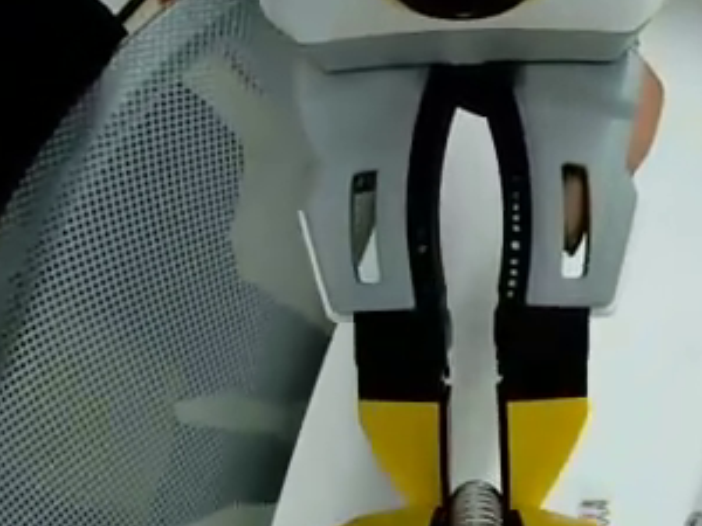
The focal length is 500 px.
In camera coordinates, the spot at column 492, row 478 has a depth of 9 inches.
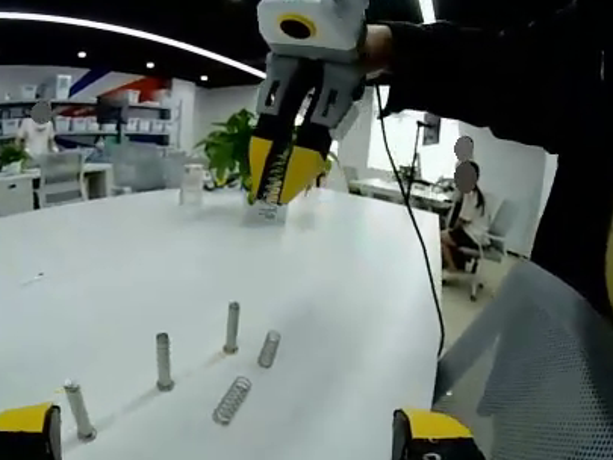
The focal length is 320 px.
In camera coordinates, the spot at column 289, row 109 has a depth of 10 inches.
